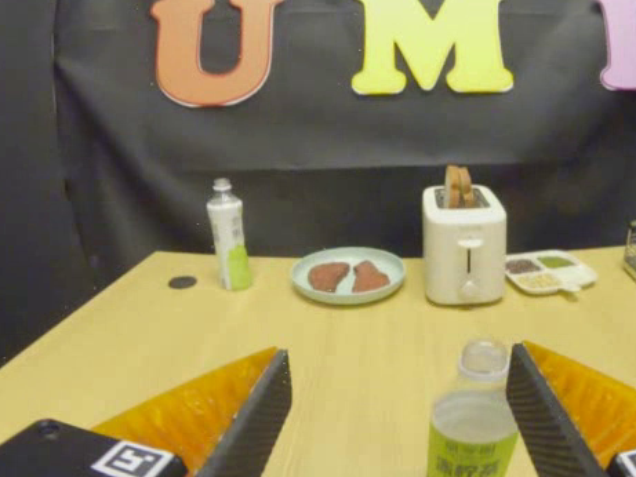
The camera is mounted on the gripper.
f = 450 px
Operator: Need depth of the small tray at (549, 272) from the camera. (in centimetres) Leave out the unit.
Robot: 68.7
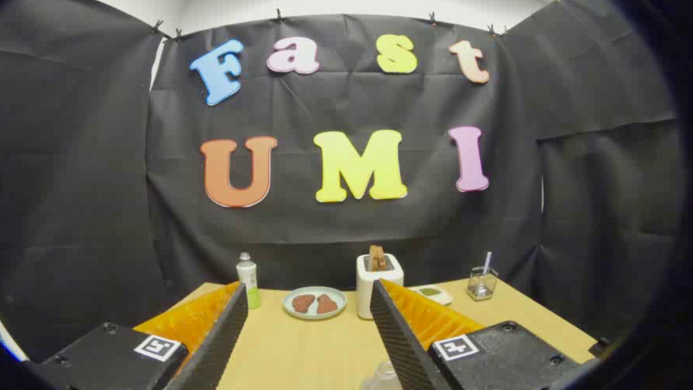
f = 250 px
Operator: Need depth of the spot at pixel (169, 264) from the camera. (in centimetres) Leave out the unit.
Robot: 82.7
